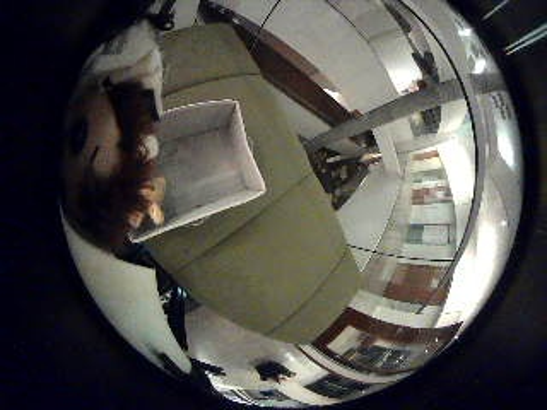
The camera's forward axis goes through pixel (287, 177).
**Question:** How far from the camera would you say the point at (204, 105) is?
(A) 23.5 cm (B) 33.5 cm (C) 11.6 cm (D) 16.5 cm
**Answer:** A

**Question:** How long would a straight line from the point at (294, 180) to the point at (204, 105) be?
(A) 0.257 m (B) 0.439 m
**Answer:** B

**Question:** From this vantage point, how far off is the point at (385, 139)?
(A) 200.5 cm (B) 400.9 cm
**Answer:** B

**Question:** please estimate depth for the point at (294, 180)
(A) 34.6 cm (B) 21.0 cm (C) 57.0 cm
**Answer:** C

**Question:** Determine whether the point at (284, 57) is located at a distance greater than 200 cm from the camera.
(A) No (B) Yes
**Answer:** B

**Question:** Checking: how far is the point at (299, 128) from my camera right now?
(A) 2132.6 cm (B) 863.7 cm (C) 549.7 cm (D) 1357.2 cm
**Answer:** C

